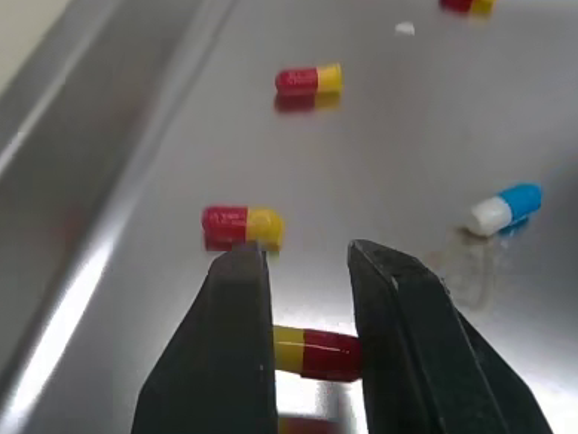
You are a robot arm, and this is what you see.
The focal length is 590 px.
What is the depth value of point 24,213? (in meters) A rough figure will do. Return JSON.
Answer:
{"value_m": 0.12}
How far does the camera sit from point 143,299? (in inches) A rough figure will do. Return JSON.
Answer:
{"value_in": 5}
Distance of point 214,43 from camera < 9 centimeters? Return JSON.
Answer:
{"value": false}
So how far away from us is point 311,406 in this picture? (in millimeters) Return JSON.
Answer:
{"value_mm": 110}
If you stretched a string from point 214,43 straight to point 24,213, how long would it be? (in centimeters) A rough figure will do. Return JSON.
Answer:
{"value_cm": 8}
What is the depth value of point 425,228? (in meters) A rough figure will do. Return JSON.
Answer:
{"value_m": 0.13}
